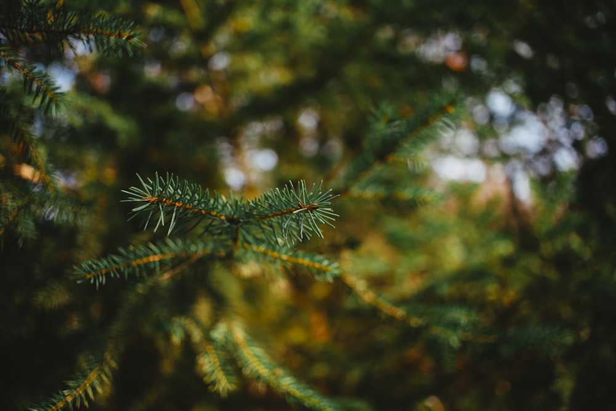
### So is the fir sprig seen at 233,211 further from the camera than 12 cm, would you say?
yes

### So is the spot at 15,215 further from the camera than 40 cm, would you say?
no

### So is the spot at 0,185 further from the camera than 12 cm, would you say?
yes

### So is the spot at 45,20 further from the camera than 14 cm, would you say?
yes

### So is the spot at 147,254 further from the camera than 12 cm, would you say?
yes

